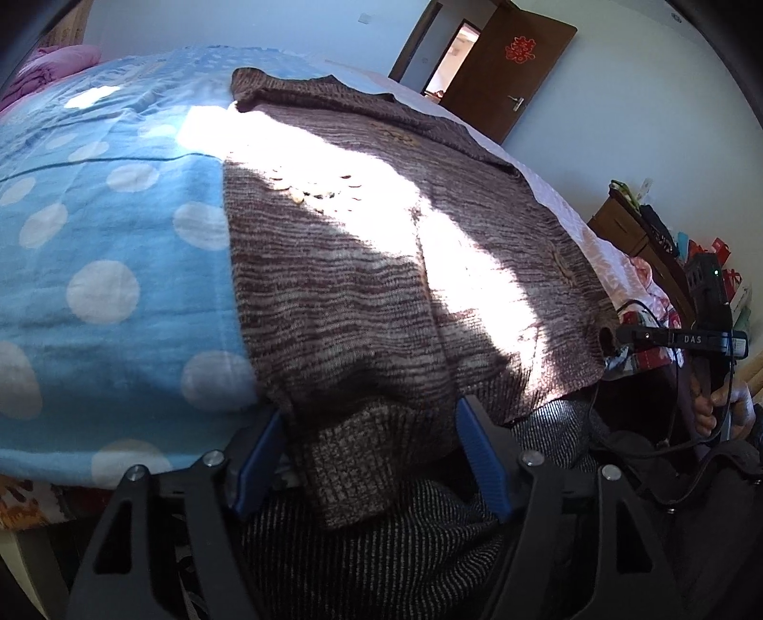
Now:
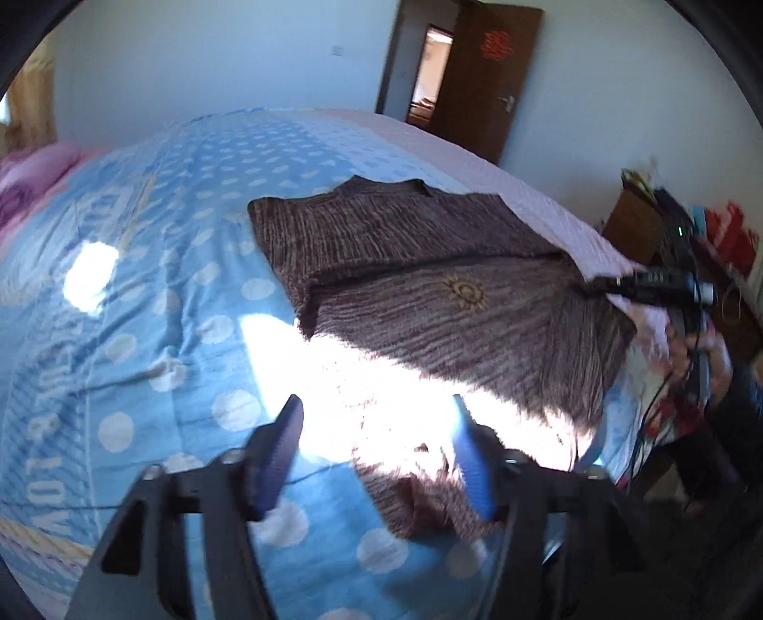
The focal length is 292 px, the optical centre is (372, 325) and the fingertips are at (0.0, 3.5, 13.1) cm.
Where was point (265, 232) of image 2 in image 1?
[239, 81]
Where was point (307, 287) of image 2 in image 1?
[254, 92]
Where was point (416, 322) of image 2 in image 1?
[335, 124]
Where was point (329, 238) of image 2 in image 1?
[288, 87]
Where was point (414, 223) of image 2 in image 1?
[368, 103]
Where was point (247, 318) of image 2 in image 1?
[198, 107]
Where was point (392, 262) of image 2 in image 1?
[333, 101]
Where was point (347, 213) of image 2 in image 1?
[313, 88]
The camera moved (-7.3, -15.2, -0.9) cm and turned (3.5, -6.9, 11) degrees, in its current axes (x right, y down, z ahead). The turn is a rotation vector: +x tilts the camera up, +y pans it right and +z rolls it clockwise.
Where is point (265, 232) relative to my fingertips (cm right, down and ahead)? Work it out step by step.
Match in image 1: (239, 81)
Lens distortion: too large to triangulate
Depth by eye: about 28.5 cm
Right of the camera: about -11.4 cm
Down from the camera: about -9.9 cm
Offset = (right, down, depth) - fingertips = (-11.4, -9.9, 28.5) - (0.0, 3.5, 13.1) = (-11.4, -13.4, 15.4) cm
Between the fingers? no
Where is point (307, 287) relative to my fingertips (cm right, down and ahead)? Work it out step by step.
Match in image 1: (254, 92)
Lens distortion: too large to triangulate
Depth by eye: about 22.6 cm
Right of the camera = (x - centre x) * depth / focal length = (307 - 372) * 22.6 / 292 = -5.0 cm
Down from the camera = (y - centre y) * depth / focal length = (287 - 325) * 22.6 / 292 = -2.9 cm
Offset = (right, down, depth) - fingertips = (-5.0, -2.9, 22.6) - (0.0, 3.5, 13.1) = (-5.0, -6.4, 9.5) cm
Between the fingers? no
